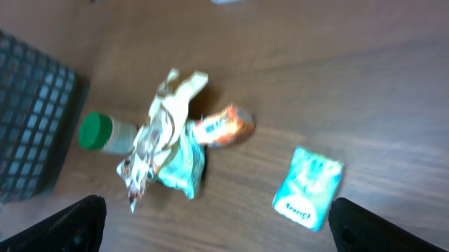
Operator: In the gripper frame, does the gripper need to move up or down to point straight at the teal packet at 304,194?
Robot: down
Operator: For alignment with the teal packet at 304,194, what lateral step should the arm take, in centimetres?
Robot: right by 8.6
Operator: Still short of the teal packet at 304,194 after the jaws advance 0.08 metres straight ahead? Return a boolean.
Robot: True
